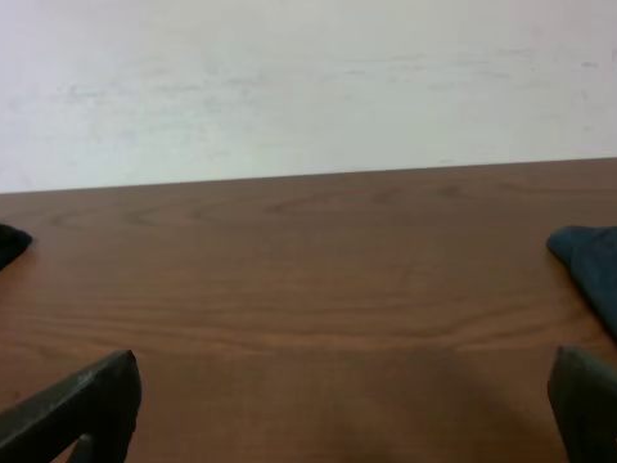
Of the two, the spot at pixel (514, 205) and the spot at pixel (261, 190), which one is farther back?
spot at pixel (261, 190)
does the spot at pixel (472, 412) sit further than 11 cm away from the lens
yes
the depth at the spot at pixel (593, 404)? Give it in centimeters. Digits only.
7.6
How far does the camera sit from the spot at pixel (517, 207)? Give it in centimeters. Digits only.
46.5
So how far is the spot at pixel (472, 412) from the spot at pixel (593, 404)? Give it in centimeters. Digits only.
20.7
